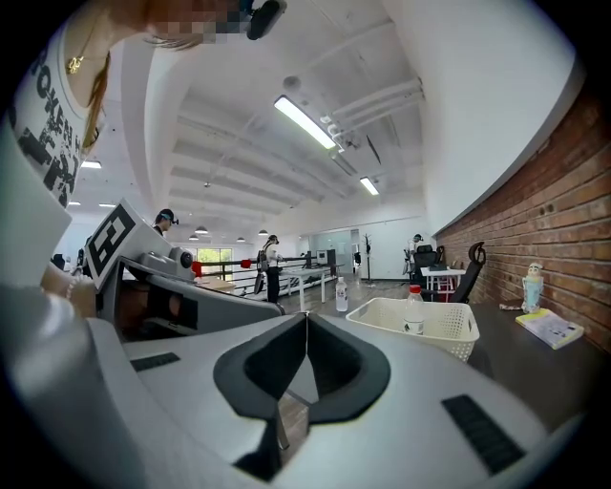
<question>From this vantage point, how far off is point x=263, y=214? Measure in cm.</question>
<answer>628.7</answer>
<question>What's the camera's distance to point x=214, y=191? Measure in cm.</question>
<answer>454.9</answer>
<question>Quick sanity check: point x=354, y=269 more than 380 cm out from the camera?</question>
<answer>yes</answer>
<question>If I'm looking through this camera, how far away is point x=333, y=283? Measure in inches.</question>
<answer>207.0</answer>
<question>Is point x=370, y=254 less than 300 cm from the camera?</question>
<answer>no</answer>
